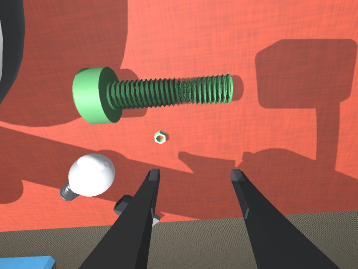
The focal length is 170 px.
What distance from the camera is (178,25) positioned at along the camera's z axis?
0.377 feet

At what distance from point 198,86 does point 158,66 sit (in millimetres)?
39

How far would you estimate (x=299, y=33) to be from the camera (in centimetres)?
11.6

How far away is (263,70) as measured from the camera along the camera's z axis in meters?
0.127

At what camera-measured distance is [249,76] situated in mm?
130

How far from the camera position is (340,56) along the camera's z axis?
122 mm

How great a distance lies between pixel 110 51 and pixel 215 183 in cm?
15.5

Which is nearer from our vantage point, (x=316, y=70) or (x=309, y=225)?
(x=316, y=70)

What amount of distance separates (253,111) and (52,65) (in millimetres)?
161

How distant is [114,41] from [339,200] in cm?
27.3

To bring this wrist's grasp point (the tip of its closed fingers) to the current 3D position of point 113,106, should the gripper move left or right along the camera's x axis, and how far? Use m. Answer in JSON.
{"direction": "left", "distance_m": 0.057}

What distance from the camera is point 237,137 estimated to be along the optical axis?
0.155m

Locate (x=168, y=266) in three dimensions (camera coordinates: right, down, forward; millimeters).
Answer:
(-127, 1644, 2138)

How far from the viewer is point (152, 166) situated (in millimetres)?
174

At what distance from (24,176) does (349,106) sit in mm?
317

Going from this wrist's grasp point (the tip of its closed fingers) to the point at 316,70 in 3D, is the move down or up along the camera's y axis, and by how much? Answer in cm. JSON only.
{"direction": "up", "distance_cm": 7.7}

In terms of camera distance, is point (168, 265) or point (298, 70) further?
point (168, 265)

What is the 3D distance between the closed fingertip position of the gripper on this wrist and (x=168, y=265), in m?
2.570

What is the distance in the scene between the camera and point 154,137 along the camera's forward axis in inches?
6.19

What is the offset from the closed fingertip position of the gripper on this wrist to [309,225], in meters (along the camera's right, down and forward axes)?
(1.272, 0.867, 1.560)

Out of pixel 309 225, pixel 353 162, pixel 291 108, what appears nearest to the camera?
pixel 291 108

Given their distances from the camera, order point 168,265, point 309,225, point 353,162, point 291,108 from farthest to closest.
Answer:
1. point 168,265
2. point 309,225
3. point 353,162
4. point 291,108

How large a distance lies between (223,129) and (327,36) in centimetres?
9.4

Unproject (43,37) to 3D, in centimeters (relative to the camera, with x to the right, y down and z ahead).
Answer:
(-9.5, -6.8, 12.0)

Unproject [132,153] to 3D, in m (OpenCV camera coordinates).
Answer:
(-0.046, 0.019, 0.167)

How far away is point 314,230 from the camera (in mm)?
1725
